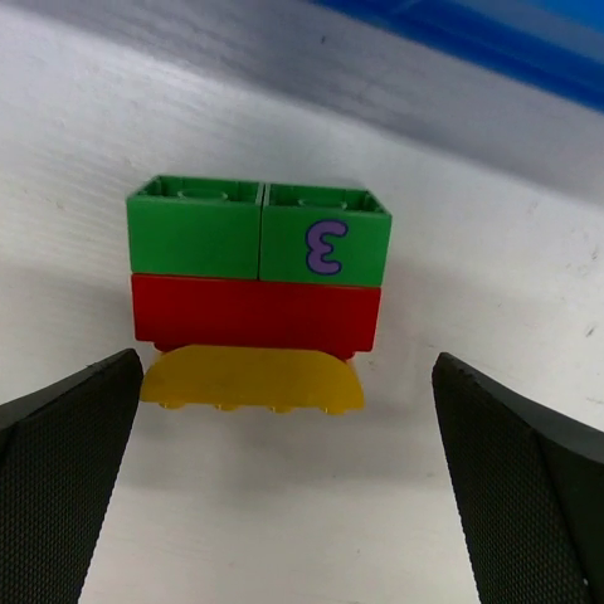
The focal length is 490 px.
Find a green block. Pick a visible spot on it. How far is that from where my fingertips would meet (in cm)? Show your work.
Where the fingertips would meet: at (285, 364), depth ~ 14.9 cm
Green block: at (324, 235), depth ~ 11.9 cm
Forward = object depth - fingertip depth = 11.9 - 14.9 = -3.0 cm
Right of the fingertips ~ 1.1 cm
Down from the fingertips ~ -3.4 cm
Distance = sqrt(forward**2 + right**2 + down**2) = sqrt((-3.0)**2 + 1.1**2 + (-3.4)**2) = 4.7 cm
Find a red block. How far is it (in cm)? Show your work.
Pixel: (181, 311)
Edges: (133, 310), (376, 322)
Size in the image = sqrt((376 - 133)**2 + (322 - 310)**2) = 243 px
Physical size ~ 6.3 cm
Depth = focal length * physical size / size in the image = 490 * 6.3 / 243 = 12.7 cm
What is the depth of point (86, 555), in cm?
11.6
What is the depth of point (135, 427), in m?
0.179
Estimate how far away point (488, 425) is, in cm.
10.5
